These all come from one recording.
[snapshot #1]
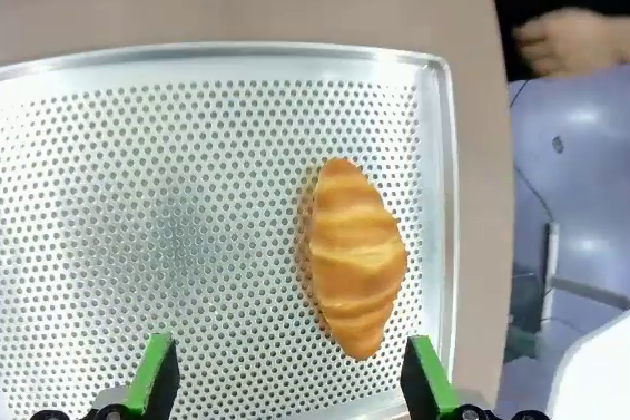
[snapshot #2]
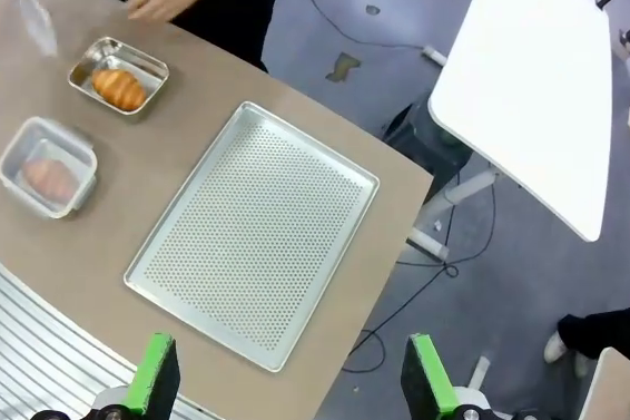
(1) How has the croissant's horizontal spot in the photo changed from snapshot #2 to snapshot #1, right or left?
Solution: right
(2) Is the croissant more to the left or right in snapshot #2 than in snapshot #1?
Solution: left
